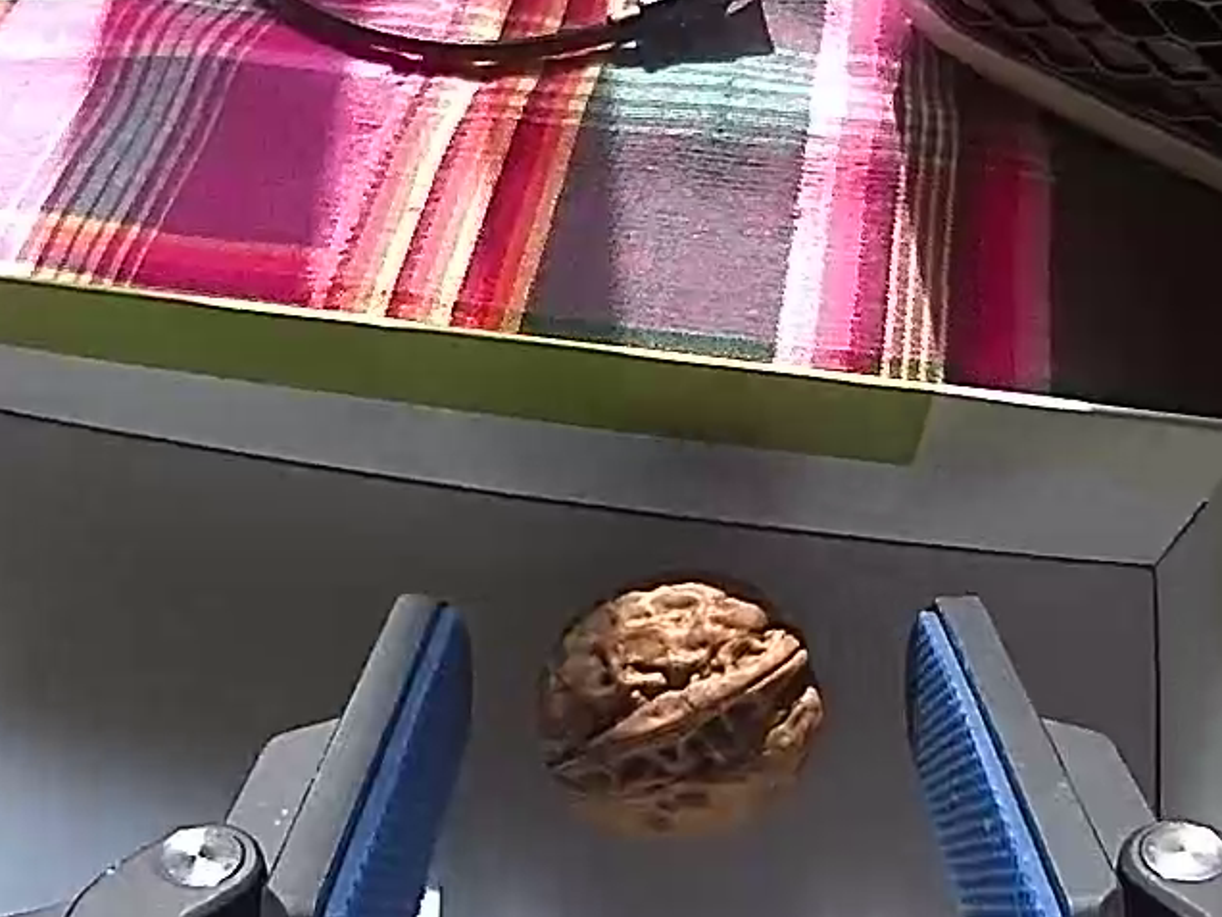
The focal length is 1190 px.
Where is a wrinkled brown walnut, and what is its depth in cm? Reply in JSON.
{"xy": [681, 702], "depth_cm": 11.3}
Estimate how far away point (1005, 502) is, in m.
0.132
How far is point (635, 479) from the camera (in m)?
0.140
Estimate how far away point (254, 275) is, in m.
0.175
